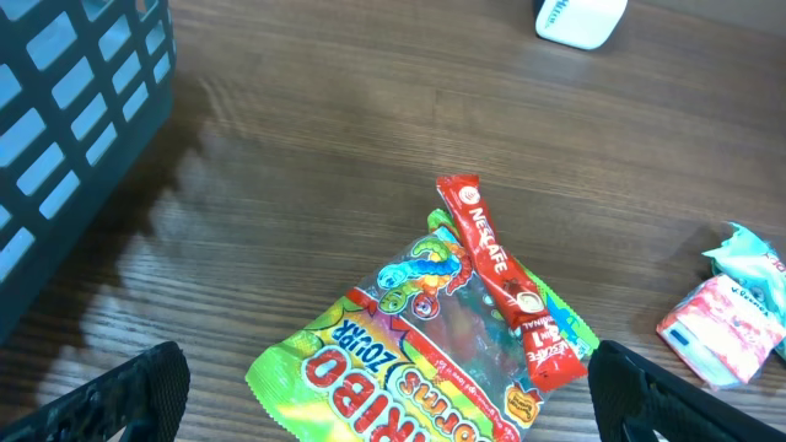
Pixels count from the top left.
Please report the left/right offset of the candy bag near x=746, y=259 from the gripper. [centimetres]
From here, 26.8 cm right.

What's the left-right separation from the fingertips to the snack packet near x=719, y=332? [centimetres]
My estimate is 21.8 cm right.

How far ahead along the tool axis is the candy bag near x=746, y=259 from the TCP? [centimetres]
That'd be 18.7 cm.

How far ahead of your fingertips is the snack packet near x=719, y=332, counting only the way the gripper faces? [centimetres]
Something like 13.4 cm.

